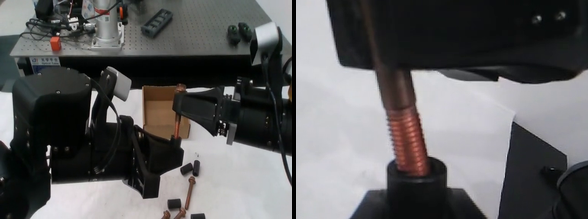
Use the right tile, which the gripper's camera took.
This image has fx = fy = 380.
Which is the closer of the two, the black sleeve at [417, 200] or the spot at pixel [550, 127]?
The black sleeve at [417, 200]
Give the depth of the spot at pixel [469, 124] relative to the camera.
59.1 centimetres
What's the distance to the spot at pixel [462, 149] from the camera position?
53.6 centimetres
The spot at pixel [565, 189] is how far from the camera?
33.2 centimetres
